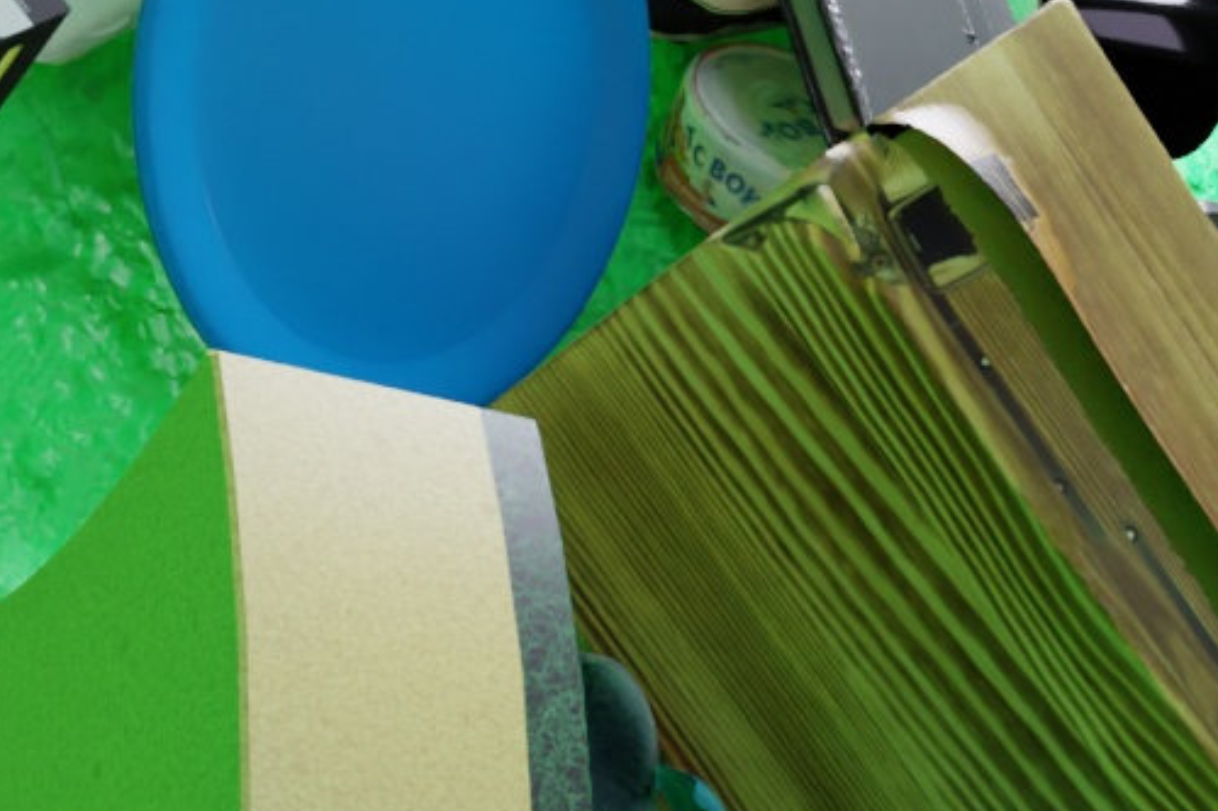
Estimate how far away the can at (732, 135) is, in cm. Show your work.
Endpoints: (657, 171), (803, 80)
Physical span ≈ 6.8 cm
Span in the image = √((803 - 657)² + (171 - 80)²) = 172 px
Focal length ≈ 2240 px
Distance = focal length · physical span / span in the image = 2240 · 6.8 / 172 = 88.6 cm
